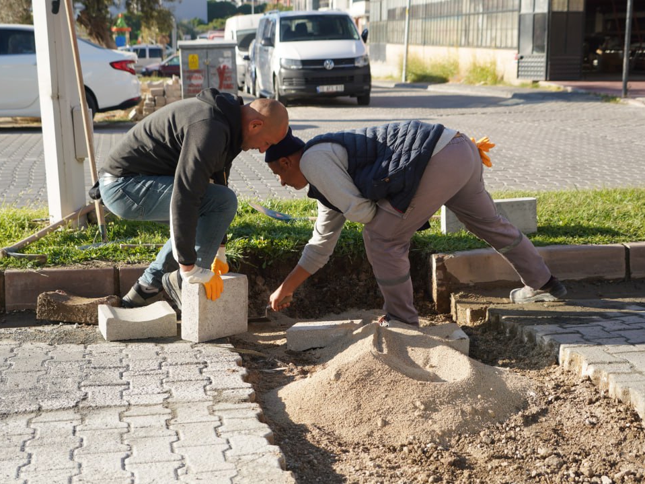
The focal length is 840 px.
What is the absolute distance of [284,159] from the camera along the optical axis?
4.10m

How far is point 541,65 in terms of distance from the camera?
22494 millimetres

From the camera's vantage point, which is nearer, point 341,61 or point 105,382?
point 105,382

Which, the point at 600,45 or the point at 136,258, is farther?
the point at 600,45

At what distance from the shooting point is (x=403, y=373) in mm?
3790

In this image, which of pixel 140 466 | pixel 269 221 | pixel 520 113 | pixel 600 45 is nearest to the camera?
pixel 140 466

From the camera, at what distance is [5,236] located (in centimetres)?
559

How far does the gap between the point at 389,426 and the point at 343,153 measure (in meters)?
1.39

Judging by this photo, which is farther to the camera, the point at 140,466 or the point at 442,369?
the point at 442,369

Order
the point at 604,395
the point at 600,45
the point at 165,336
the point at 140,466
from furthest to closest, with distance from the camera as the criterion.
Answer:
the point at 600,45, the point at 165,336, the point at 604,395, the point at 140,466

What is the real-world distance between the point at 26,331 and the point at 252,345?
4.14 ft

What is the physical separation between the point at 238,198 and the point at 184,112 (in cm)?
313

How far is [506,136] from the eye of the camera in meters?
12.2

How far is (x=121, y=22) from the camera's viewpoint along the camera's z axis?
43.0m

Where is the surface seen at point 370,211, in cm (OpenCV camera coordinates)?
(24, -15, 420)

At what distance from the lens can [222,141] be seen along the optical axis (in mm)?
3931

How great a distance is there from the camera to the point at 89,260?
17.1ft

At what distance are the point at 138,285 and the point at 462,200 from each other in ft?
6.19

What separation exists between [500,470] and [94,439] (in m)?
1.56

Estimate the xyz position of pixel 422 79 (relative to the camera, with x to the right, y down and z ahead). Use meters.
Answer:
(3.35, -5.44, 28.05)

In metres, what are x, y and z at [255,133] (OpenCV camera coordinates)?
(-0.32, -0.53, 4.05)

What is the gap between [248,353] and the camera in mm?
4365

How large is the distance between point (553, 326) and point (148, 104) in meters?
12.7
